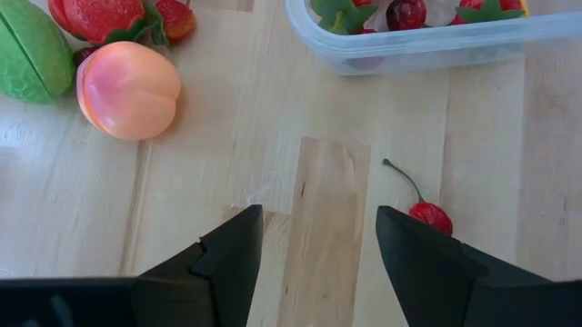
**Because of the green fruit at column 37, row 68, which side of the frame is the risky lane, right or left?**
left

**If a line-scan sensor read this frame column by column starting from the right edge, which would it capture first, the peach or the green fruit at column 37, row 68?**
the peach

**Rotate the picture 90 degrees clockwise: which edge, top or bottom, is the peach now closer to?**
top

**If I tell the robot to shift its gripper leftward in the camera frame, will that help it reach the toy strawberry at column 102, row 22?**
yes

